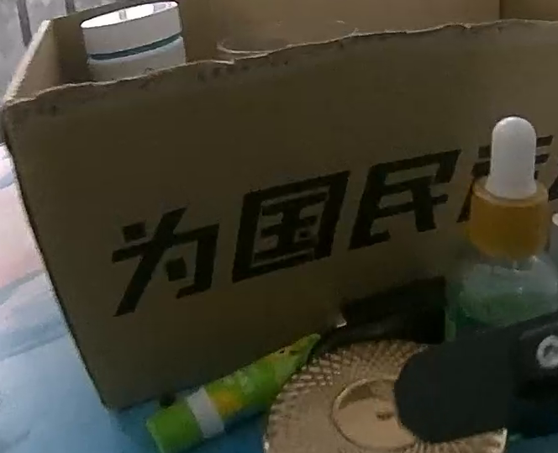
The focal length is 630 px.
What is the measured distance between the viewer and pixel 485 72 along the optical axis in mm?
192

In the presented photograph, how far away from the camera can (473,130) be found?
0.666ft

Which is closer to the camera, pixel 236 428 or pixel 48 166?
pixel 48 166

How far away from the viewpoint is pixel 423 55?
0.18 m

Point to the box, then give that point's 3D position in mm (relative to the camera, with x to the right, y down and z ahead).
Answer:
(388, 168), at (35, -19, 202)

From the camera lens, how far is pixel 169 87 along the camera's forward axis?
0.557 ft

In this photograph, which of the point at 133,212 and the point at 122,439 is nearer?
the point at 133,212

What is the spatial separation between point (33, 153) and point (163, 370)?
91 millimetres

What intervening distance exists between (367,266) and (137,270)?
0.263 feet

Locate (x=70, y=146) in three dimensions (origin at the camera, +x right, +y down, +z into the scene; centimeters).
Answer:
(-5.9, -2.4, 17.0)

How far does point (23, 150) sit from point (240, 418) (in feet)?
0.36

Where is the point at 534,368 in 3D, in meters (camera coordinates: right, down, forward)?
(0.040, 0.022, 0.091)

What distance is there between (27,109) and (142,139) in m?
0.03

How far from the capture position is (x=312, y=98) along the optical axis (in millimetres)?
182

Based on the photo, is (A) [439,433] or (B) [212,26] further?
(B) [212,26]

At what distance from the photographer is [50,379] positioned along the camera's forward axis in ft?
0.80

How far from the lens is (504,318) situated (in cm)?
15.7

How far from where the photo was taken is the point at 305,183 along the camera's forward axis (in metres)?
0.20
